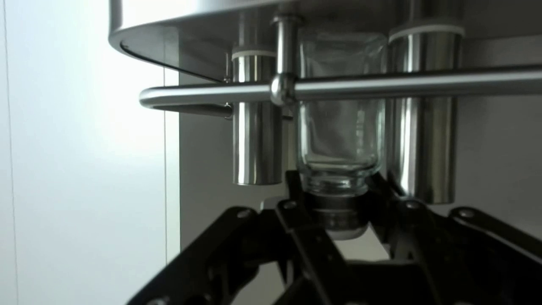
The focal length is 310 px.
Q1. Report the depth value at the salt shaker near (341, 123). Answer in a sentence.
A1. The camera is 14.5 cm from the salt shaker near (341, 123).

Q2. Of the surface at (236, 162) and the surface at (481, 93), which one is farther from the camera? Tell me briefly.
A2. Looks like the surface at (236, 162).

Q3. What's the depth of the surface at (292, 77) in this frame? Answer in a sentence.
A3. I'd say 12.9 cm.

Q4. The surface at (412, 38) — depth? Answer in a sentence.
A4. The depth is 13.5 cm.

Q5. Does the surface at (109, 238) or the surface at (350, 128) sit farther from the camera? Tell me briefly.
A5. The surface at (109, 238).

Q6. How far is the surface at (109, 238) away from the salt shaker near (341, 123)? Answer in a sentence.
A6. They're about 35.0 cm apart.

